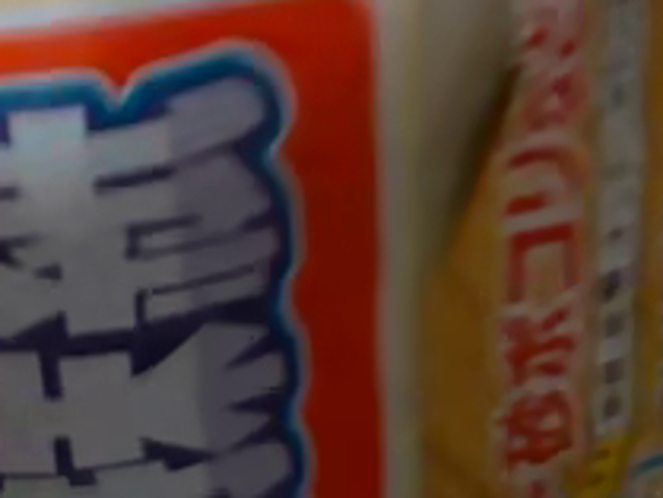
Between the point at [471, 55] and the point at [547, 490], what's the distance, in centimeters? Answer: 4.0 cm
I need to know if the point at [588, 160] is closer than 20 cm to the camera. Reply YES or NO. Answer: YES
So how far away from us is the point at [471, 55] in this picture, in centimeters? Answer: 7.4 cm
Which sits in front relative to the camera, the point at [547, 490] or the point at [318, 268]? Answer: The point at [318, 268]
